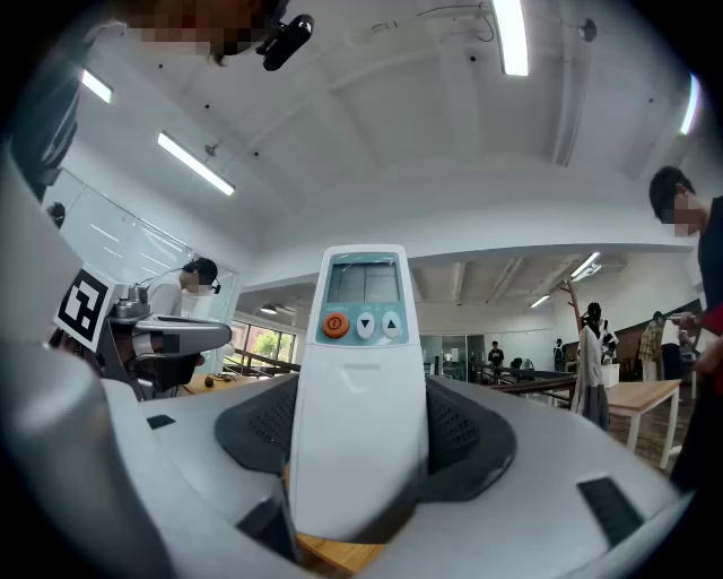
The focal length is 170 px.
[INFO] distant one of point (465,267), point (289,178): Point (465,267).
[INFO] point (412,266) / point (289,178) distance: 252cm.
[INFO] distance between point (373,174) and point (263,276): 248cm.
